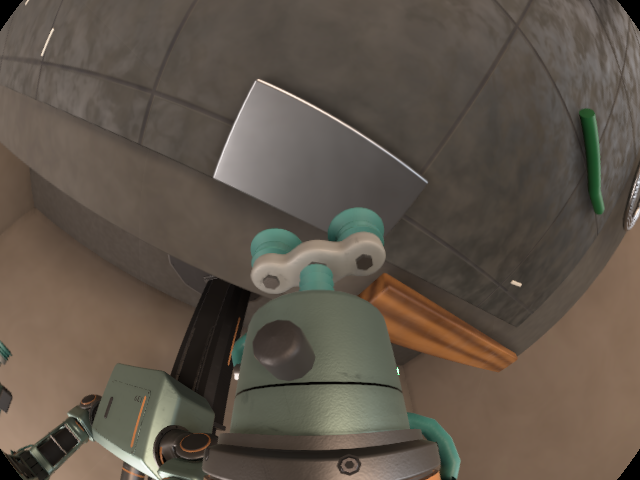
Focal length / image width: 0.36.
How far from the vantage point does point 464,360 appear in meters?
0.462

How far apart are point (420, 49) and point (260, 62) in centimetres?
15.3

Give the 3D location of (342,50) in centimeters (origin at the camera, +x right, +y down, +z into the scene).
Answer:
(2.0, -17.1, 15.8)

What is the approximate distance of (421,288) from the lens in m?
0.335

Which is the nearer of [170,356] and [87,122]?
[87,122]

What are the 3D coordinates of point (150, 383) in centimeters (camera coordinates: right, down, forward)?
(-39.6, 33.5, 36.0)

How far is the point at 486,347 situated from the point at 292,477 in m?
0.644

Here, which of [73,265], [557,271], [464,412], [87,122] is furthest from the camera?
[464,412]

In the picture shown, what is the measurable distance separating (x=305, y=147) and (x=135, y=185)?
0.227 metres

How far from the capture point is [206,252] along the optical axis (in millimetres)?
285

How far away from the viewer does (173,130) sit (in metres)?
0.190

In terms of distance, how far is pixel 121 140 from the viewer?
19.0 centimetres

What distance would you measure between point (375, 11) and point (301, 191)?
0.651ft

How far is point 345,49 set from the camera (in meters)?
0.158

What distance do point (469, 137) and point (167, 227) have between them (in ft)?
1.271

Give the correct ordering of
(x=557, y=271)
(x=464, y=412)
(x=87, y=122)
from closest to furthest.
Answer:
(x=87, y=122) < (x=557, y=271) < (x=464, y=412)

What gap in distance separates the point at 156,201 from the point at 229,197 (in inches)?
4.18

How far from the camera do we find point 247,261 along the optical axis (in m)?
0.295

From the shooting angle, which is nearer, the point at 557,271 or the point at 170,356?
the point at 557,271

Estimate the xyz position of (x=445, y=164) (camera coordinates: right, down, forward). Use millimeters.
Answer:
(139, -84, 220)

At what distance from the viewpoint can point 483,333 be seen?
17.49 inches

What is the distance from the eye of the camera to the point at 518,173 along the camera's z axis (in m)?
0.220

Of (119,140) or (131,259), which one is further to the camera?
(131,259)
